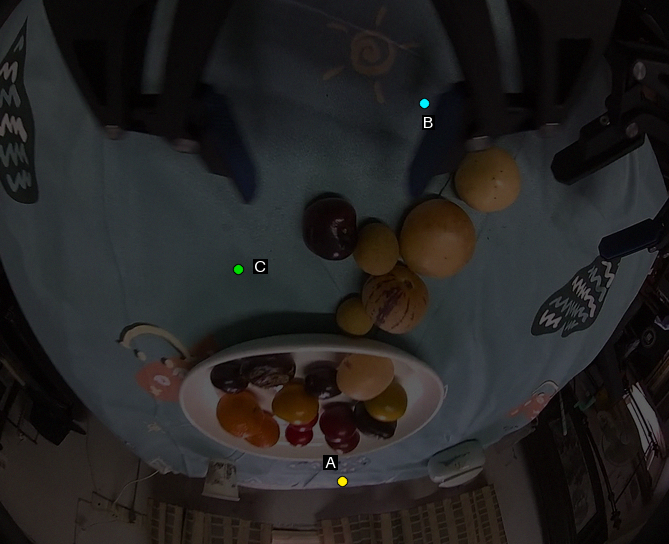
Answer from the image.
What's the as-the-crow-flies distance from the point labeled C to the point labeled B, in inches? 5.7 inches
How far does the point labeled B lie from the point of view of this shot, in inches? 4.5 inches
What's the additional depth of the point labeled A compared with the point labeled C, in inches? 13.9 inches
